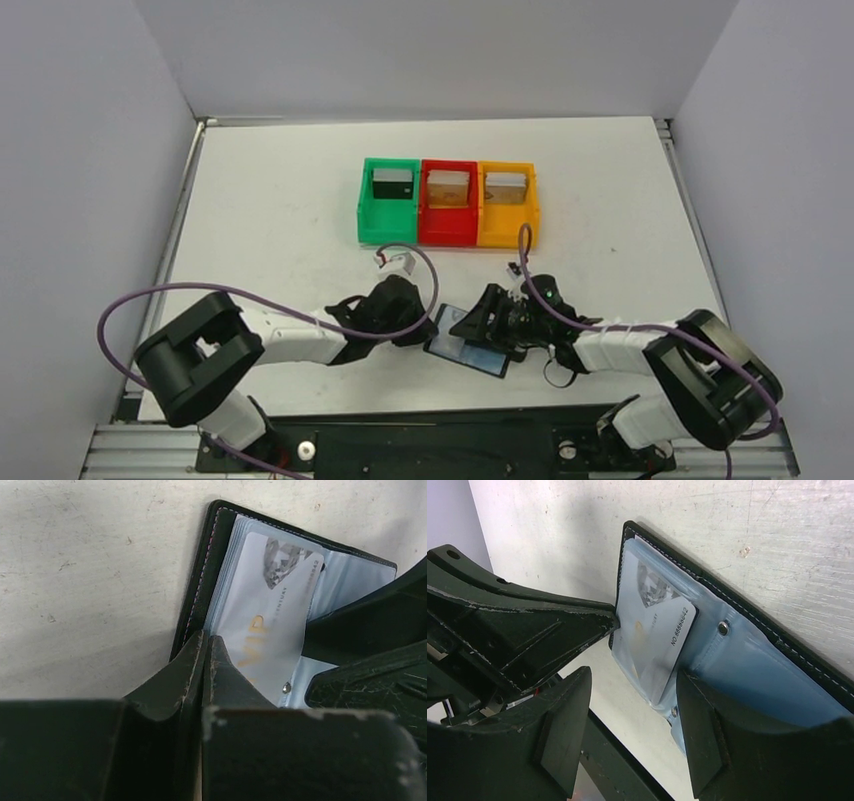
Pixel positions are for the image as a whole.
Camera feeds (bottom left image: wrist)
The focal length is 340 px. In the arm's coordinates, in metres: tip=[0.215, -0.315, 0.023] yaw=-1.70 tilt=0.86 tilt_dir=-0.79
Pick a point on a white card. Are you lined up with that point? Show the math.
White card: at (267, 607)
Spot straight below the gripper: (196, 635)
Gap right in the image ≈ 0.034 m
Gap up in the image ≈ 0.010 m
Image right, in the arm's axes = (cos(yaw), sin(yaw)) = (cos(-1.70), sin(-1.70)) = (-0.129, -0.992)
Image up, in the arm's axes = (-sin(yaw), cos(yaw)) = (0.992, -0.129)
Move = gap right · image right + gap up · image up = 0.034 · (-0.129, -0.992) + 0.010 · (0.992, -0.129) = (0.006, -0.035) m
Target = tip + move = (0.215, -0.315) + (0.006, -0.035) = (0.221, -0.350) m
Length of the move = √(0.006² + (-0.035)²) = 0.036 m
Lined up (within 0.02 m)? 0.036 ≥ 0.02, so no
